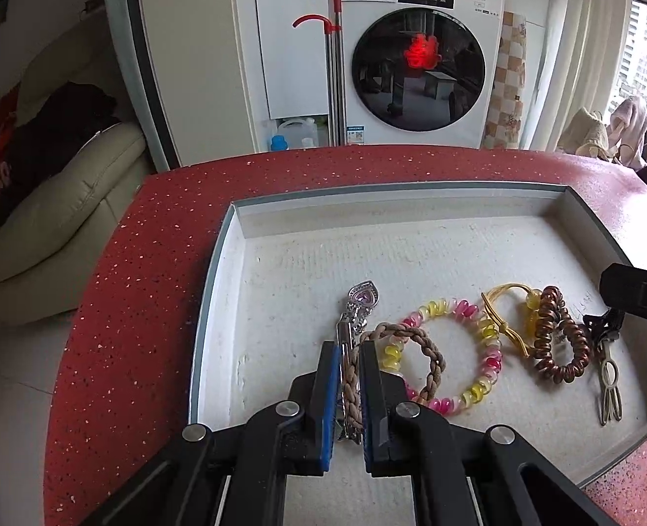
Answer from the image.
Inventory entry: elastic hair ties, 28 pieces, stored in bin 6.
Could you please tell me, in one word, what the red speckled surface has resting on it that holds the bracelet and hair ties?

Tray

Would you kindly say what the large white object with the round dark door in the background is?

A front-loading washing machine

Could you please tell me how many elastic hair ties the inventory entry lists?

The entry lists 28 pieces.

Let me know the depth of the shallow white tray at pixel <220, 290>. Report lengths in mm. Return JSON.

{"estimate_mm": 172}

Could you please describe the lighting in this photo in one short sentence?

The scene is lit by soft daylight, with a bright window at the upper right.

